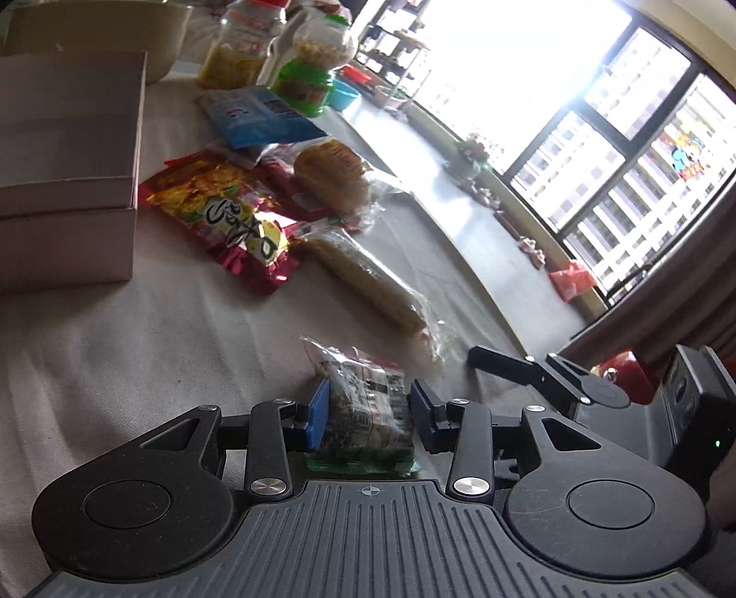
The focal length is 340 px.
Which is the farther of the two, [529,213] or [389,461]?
[529,213]

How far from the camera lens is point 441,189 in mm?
2221

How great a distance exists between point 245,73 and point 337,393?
401 millimetres

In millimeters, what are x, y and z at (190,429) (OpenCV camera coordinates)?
(-50, 35, 83)

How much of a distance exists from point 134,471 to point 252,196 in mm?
205

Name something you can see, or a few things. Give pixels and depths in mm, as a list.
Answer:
- cloth-covered table [138,350]: 138 mm
- small snack packet [364,405]: 139 mm

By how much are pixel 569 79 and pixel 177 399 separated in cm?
316.8

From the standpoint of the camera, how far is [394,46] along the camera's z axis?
112.97 inches

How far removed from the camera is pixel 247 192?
22.6 centimetres

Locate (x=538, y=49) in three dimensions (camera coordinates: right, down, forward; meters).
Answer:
(1.433, -2.164, 2.057)

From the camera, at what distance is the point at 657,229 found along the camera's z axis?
198.3cm

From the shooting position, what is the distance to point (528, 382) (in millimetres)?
238

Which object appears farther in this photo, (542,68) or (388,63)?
(388,63)

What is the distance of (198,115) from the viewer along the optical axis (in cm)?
28.7

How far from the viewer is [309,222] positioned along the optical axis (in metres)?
0.253

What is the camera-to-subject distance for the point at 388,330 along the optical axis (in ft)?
0.779

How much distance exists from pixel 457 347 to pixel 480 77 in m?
3.175

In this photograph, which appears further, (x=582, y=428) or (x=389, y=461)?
(x=389, y=461)
